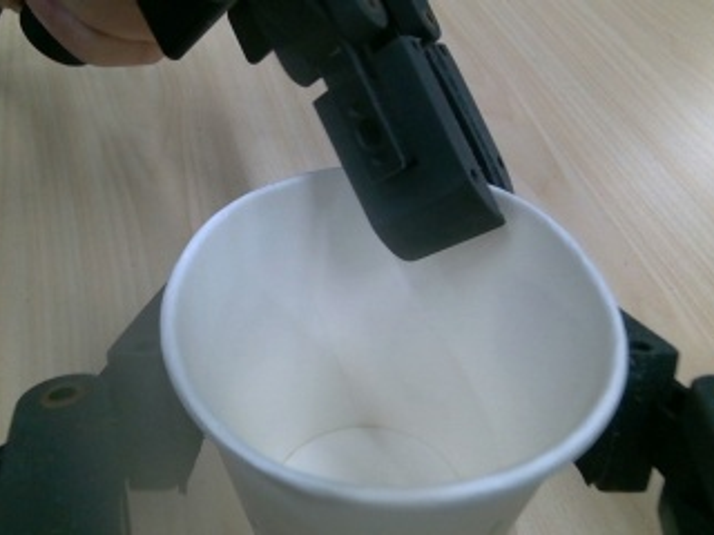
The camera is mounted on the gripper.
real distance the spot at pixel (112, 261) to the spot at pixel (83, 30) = 83 mm
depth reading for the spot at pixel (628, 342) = 73 mm
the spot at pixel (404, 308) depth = 99 mm
